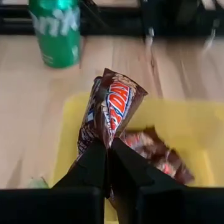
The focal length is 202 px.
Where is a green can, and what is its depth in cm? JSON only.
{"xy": [56, 32], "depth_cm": 26.5}
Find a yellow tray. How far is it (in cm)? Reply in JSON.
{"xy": [223, 133], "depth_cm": 22.0}
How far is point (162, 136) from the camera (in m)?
0.258
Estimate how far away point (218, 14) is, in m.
0.377
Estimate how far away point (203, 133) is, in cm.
24.2
